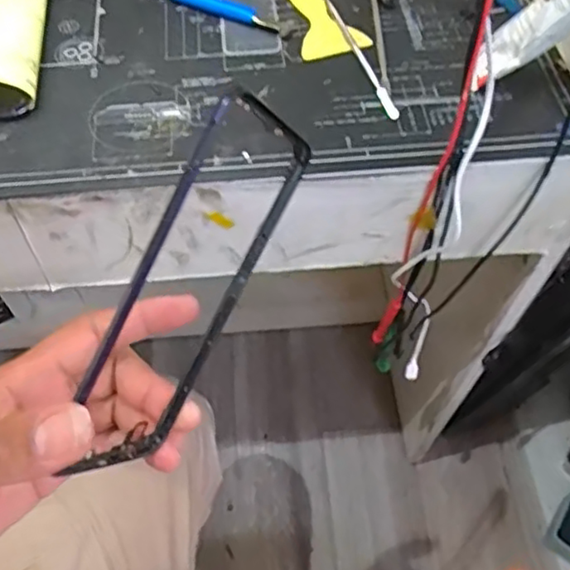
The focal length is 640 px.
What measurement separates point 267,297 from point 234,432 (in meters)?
0.243

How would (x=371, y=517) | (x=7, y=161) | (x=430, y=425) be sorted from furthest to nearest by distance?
(x=371, y=517) > (x=430, y=425) > (x=7, y=161)

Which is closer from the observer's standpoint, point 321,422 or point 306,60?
point 306,60

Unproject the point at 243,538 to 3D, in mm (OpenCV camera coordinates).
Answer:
(-68, 409, 1049)

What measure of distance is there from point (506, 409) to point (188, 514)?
618 mm

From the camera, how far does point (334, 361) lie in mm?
1174

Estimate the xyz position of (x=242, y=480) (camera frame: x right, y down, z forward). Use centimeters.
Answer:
(-7.2, 33.0, 109.0)

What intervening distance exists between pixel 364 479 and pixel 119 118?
811 mm

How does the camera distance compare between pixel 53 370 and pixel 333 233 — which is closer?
pixel 53 370

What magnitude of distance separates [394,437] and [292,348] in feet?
0.785

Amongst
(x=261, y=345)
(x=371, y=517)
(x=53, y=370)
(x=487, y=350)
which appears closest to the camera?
(x=53, y=370)

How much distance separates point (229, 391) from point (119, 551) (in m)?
0.645

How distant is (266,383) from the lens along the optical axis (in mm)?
1172

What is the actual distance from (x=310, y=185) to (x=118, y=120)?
14.7cm

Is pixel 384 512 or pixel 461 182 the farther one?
pixel 384 512

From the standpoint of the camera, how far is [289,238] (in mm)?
492

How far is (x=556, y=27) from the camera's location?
0.423 meters

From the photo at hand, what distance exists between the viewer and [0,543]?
1.631ft

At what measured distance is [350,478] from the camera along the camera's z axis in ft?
3.569

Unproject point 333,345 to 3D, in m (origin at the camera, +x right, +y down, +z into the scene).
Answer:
(0.089, 0.111, 1.184)

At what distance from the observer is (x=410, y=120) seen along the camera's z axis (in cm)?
46.0

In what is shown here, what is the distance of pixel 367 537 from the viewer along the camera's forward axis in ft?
3.433

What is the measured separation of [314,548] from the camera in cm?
104.7
